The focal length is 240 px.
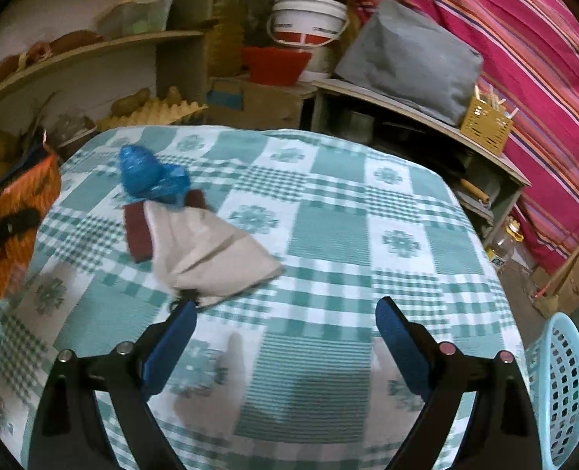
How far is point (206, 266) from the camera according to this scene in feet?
0.526

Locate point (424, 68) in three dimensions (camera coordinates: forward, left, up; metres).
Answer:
(0.504, -0.414, 0.502)

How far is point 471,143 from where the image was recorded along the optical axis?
1.606ft

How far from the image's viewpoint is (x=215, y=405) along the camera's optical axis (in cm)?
11.4

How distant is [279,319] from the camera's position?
164 millimetres

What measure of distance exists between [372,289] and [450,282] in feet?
0.324

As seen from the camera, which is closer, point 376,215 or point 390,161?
point 376,215

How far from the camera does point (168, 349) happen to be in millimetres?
77

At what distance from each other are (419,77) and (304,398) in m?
0.815

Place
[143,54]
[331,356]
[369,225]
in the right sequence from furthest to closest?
[143,54] > [369,225] > [331,356]

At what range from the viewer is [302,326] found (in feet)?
0.533

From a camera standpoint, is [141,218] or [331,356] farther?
[141,218]

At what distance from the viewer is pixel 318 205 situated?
0.877 ft

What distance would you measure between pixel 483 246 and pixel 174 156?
3.083ft

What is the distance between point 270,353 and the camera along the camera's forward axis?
0.145 m

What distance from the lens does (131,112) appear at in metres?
0.569

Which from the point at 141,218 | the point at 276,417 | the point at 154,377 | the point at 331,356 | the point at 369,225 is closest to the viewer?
the point at 154,377

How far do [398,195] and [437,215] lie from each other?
64mm

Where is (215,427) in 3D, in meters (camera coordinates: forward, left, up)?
(0.103, 0.043, -0.115)

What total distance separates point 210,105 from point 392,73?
2.001 feet

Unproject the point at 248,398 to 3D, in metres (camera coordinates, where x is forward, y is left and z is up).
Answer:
(0.121, 0.024, -0.101)

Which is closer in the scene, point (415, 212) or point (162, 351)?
point (162, 351)

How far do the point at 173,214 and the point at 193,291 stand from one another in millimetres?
66
